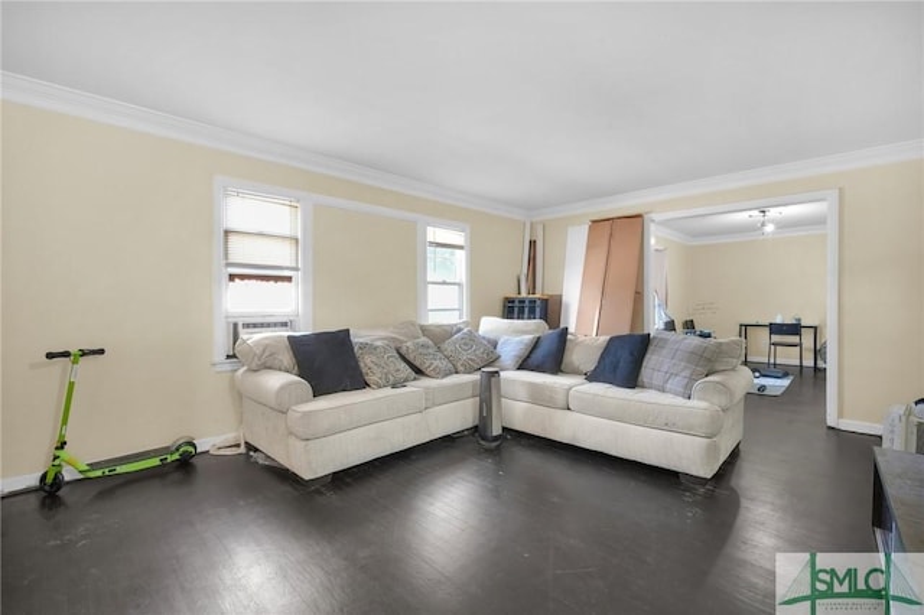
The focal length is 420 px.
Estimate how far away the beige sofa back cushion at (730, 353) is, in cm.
323.8
